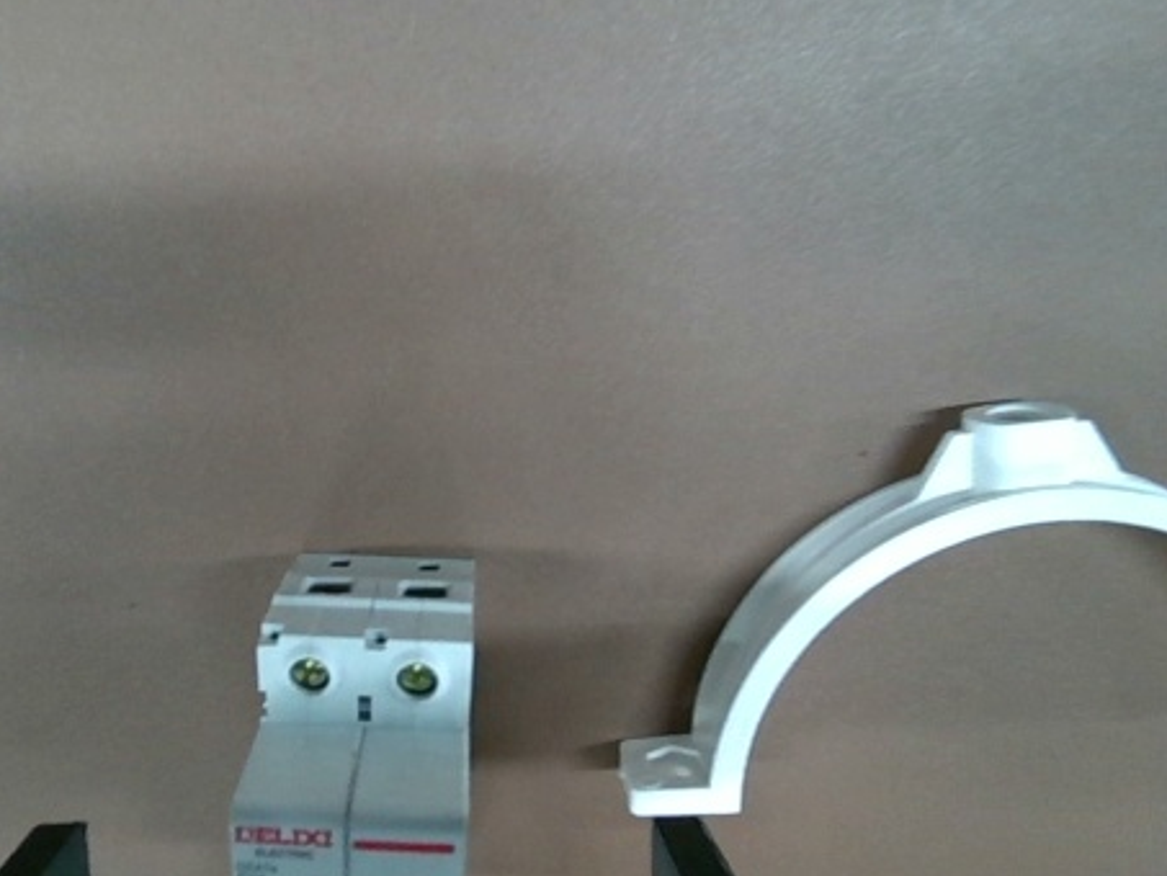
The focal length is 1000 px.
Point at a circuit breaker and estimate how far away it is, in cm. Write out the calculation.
Location: (356, 874)
Opposite edges: (233, 811), (467, 819)
Apparent span = sqrt((467 - 233)^2 + (819 - 811)^2) = 234 px
Actual span ≈ 3.5 cm
Distance = focal length * actual span / apparent span = 1000 * 3.5 / 234 = 15.0 cm
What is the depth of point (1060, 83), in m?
0.170
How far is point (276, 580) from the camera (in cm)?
20.5
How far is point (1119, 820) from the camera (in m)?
0.212
